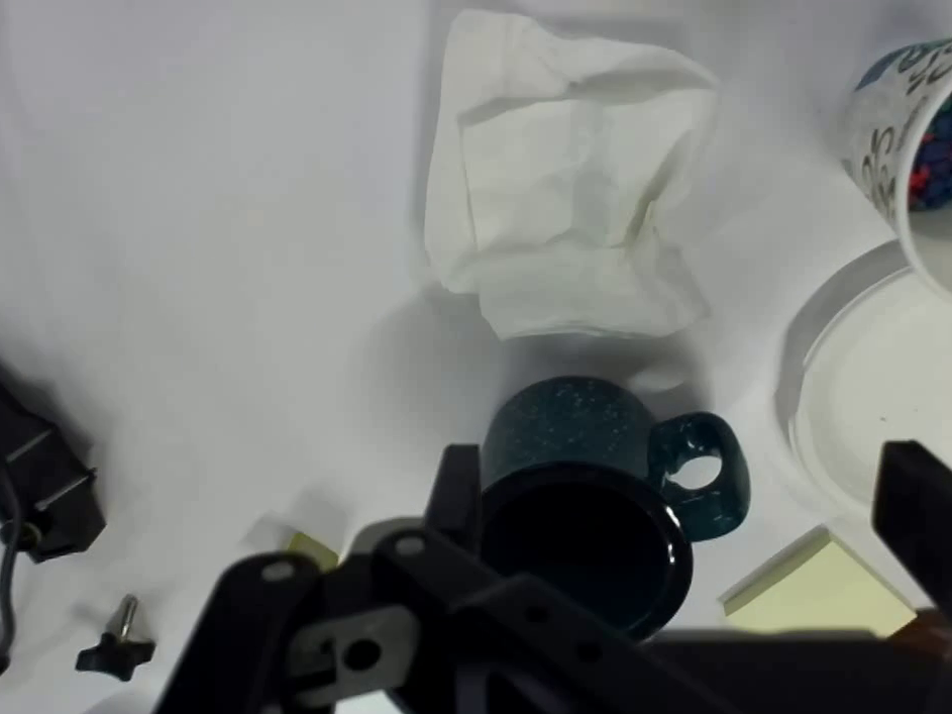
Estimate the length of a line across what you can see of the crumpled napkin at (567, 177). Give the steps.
Physical size ≈ 11.2 cm
Opposite edges: (427, 171), (681, 182)
Size in the image = sqrt((681 - 427)^2 + (182 - 171)^2) = 254 px
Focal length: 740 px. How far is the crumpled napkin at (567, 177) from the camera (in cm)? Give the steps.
Distance = focal length * physical size / size in the image = 740 * 11.2 / 254 = 32.6 cm
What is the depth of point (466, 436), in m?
0.391
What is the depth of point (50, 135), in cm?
33.3
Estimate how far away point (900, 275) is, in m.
0.333
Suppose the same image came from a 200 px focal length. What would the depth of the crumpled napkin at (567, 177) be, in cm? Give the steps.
Distance = focal length * physical size / size in the image = 200 * 11.2 / 254 = 8.8 cm
